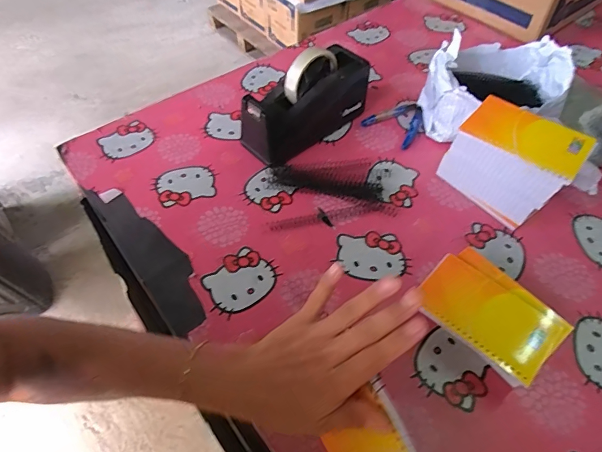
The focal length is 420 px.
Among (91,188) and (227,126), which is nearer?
(91,188)

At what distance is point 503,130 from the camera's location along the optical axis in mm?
493

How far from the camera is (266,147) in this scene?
0.578 meters

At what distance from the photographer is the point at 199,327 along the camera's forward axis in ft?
1.515

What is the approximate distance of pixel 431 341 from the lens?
451 millimetres

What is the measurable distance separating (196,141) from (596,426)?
1.992ft

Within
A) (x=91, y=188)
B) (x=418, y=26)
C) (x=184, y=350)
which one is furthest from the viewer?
(x=418, y=26)

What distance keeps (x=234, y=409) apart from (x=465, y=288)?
26.9 centimetres

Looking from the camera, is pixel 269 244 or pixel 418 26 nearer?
pixel 269 244

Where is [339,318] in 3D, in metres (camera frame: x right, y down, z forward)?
(0.031, 0.073, 0.333)

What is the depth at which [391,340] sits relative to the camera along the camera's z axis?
1.032 ft

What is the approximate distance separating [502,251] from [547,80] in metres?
0.302

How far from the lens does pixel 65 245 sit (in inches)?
64.03

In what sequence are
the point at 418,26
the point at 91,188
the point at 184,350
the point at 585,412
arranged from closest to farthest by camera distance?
1. the point at 184,350
2. the point at 585,412
3. the point at 91,188
4. the point at 418,26

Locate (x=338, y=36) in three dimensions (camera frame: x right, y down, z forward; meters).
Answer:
(0.077, -0.387, 0.853)

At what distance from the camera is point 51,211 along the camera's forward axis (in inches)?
67.50

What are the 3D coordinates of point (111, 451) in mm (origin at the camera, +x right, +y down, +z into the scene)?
(-545, 646, 1199)

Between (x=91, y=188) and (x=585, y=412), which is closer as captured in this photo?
(x=585, y=412)

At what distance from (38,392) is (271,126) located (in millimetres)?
387

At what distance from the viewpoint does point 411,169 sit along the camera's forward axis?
617 millimetres

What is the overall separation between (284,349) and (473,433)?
212 mm

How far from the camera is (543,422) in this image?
406 mm

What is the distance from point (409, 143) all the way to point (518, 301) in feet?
0.979
